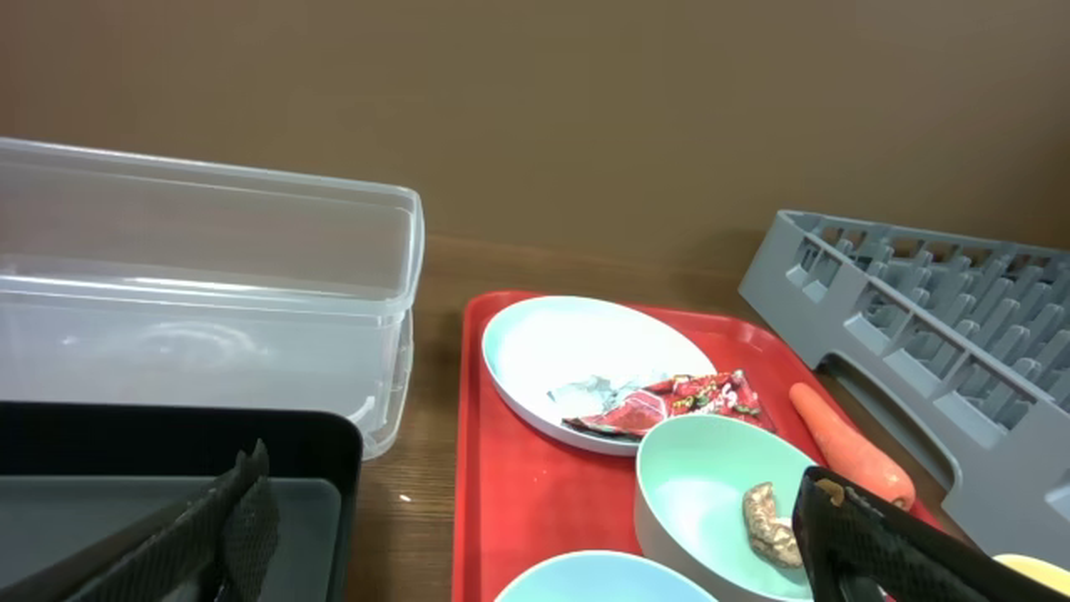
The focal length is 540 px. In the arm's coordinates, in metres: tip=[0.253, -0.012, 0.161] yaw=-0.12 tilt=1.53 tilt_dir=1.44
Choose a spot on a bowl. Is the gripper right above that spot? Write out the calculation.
Bowl: pixel (708, 454)
Where the gripper would land: below the picture
Error right in the picture ≈ 0.136 m
Error up in the picture ≈ 0.183 m
Picture right, in the arm's axes = (cos(yaw), sin(yaw)) = (cos(-0.12), sin(-0.12)) = (0.993, -0.120)
Picture up, in the arm's axes = (-sin(yaw), cos(yaw)) = (0.120, 0.993)
Move = error right × picture right + error up × picture up = 0.136 × (0.993, -0.120) + 0.183 × (0.120, 0.993) = (0.157, 0.165) m
Goal = tip + move = (0.253, -0.012) + (0.157, 0.165) = (0.410, 0.153) m
Length of the move = √(0.157² + 0.165²) = 0.228 m
Lined up (within 0.02 m)? 0.228 ≥ 0.02, so no
